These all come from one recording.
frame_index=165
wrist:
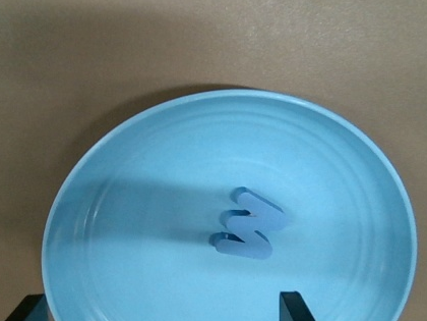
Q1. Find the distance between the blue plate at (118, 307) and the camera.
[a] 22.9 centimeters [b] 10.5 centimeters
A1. [a]

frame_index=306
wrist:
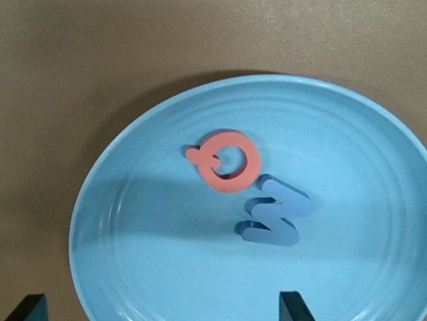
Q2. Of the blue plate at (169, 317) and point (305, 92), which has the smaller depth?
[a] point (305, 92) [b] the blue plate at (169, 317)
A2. [a]

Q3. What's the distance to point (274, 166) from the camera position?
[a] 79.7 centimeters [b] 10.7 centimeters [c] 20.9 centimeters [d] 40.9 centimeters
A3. [c]

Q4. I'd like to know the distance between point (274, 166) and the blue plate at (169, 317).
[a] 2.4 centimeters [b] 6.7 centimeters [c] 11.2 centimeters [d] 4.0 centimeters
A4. [c]

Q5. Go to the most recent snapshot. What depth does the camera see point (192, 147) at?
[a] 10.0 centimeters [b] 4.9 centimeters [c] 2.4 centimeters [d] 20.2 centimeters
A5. [d]

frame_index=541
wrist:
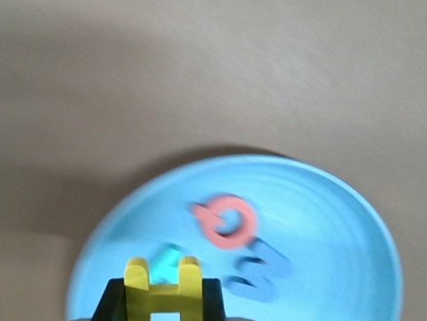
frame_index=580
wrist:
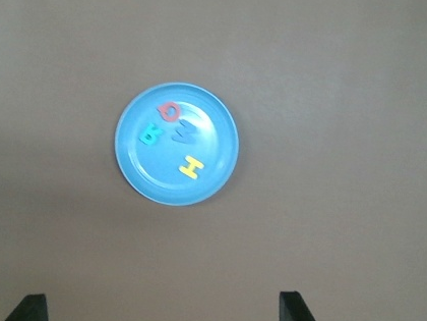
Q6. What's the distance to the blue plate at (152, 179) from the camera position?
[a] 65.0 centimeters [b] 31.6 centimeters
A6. [a]

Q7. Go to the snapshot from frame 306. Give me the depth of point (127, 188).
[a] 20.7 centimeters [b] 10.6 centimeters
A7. [a]

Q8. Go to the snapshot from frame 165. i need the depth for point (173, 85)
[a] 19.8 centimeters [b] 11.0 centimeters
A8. [a]

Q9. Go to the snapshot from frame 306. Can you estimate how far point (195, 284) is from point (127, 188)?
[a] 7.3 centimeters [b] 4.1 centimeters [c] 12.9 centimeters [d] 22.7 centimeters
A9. [a]

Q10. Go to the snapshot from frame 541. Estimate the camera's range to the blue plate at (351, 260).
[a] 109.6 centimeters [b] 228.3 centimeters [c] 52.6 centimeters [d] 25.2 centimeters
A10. [d]

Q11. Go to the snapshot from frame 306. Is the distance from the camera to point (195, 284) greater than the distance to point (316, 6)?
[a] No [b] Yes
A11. [b]

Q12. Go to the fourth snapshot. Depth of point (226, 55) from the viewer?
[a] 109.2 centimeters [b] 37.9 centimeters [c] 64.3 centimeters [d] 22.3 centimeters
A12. [c]

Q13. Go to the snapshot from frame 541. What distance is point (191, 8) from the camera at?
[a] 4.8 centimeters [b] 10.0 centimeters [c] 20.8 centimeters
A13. [c]

